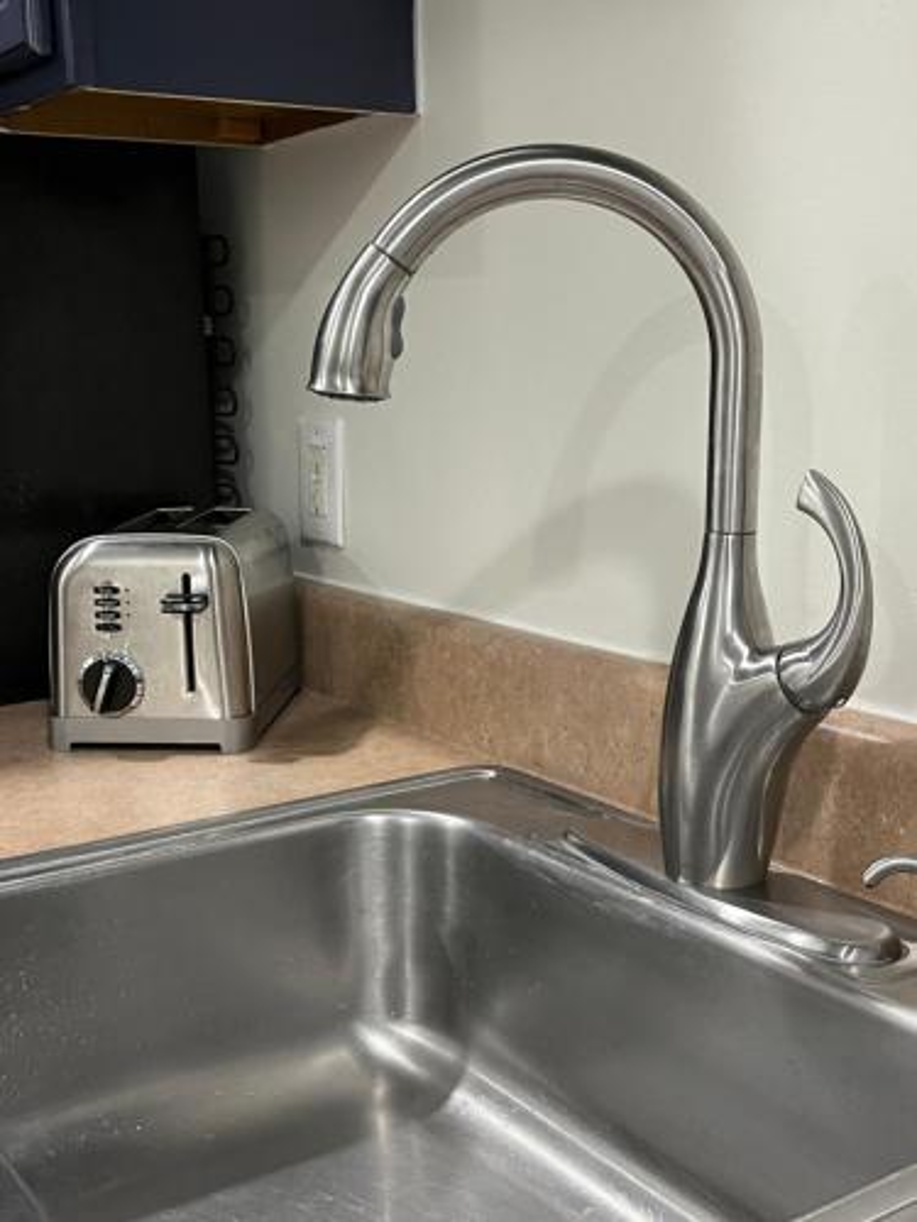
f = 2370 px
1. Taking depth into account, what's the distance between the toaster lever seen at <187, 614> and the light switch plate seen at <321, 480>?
about 0.24 metres
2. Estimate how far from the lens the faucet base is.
about 1.39 metres
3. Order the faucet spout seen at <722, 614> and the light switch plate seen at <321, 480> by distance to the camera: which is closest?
the faucet spout
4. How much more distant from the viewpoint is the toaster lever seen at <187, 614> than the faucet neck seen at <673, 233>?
about 0.37 metres
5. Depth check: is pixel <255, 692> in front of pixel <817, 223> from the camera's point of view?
no
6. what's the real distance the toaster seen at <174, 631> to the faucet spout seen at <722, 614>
about 0.51 metres
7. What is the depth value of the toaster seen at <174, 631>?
about 1.75 metres
